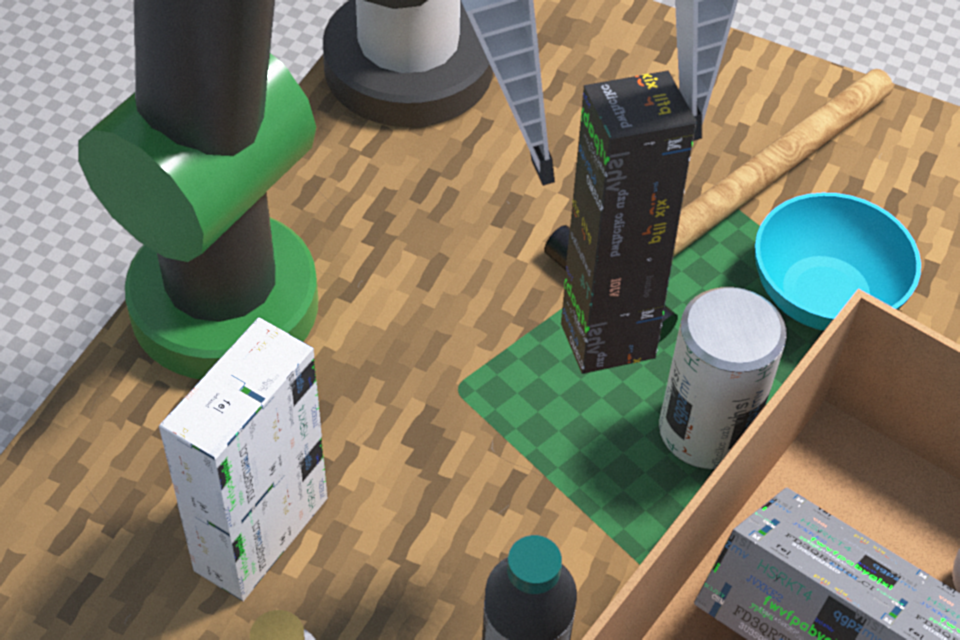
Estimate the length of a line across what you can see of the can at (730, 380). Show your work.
Actual size ≈ 6.4 cm
Edge pixels: (671, 367), (770, 389)
Size in pixels = √((770 − 671)² + (389 − 367)²) = 101 px
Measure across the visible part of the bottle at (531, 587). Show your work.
Actual size ≈ 5.2 cm
Edge pixels: (485, 587), (576, 587)
Size in pixels = 576 − 485 = 91 px
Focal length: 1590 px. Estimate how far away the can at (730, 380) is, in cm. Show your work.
Distance from the camera = focal length × actual size / size in pixels = 1590 × 6.4 / 101 = 100.8 cm
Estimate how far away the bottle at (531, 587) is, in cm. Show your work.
Distance from the camera = focal length × actual size / size in pixels = 1590 × 5.2 / 91 = 90.9 cm
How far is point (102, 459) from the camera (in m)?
1.065
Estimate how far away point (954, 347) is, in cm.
99.2
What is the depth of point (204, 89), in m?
0.902
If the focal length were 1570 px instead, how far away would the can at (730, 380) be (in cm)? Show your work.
Distance from the camera = focal length × actual size / size in pixels = 1570 × 6.4 / 101 = 99.5 cm
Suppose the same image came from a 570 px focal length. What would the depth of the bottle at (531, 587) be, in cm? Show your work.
Distance from the camera = focal length × actual size / size in pixels = 570 × 5.2 / 91 = 32.6 cm
